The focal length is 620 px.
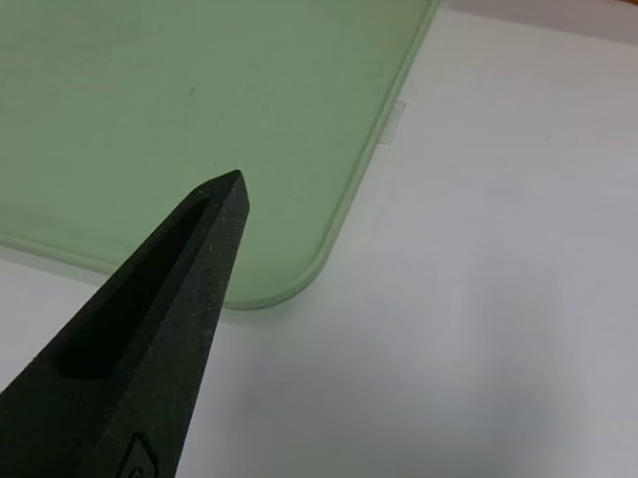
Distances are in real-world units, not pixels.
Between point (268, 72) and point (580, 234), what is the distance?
18.7cm

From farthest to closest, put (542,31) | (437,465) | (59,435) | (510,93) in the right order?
(542,31) → (510,93) → (437,465) → (59,435)

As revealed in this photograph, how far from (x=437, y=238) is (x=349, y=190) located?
0.048 meters

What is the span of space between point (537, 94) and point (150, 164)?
0.201 m

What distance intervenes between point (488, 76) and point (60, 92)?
0.750 feet

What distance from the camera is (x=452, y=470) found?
223 mm

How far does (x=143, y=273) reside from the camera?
0.314 ft

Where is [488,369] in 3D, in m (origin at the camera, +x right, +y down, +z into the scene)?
(0.068, 0.052, 0.241)

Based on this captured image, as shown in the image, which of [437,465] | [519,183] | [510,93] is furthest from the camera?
[510,93]

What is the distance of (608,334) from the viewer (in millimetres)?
241

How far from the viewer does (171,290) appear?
9.1cm

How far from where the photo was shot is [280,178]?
0.304 metres

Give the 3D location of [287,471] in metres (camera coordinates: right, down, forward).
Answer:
(-0.010, 0.084, 0.232)

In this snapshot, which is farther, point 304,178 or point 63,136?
point 63,136

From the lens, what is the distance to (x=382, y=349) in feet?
0.828

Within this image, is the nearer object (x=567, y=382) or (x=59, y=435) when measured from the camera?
(x=59, y=435)

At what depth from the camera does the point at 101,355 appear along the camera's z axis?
88 mm

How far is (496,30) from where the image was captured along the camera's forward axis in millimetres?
348

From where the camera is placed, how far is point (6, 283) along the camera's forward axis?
0.293 m

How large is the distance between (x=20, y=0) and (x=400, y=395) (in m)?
0.331

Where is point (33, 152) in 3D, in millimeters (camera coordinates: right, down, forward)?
(-137, -43, 331)

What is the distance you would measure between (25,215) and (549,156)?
0.249 meters

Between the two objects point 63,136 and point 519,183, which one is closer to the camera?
point 519,183
